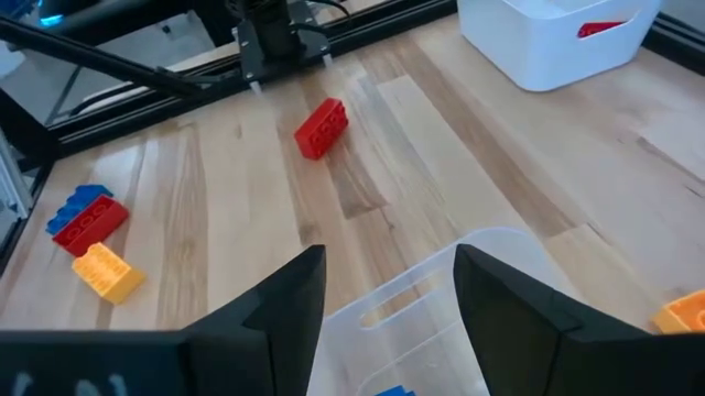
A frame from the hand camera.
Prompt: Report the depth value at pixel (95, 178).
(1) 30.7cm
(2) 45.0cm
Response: 2

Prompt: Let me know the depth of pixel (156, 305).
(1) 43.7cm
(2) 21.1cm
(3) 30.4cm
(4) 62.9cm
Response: 3

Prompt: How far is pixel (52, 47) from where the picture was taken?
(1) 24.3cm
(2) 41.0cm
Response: 2

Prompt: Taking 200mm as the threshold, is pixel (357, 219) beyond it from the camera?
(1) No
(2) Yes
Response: 2

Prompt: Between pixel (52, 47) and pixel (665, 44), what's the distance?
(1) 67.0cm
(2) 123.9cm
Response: 1

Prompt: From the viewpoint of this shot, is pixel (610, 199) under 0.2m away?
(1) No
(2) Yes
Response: 1

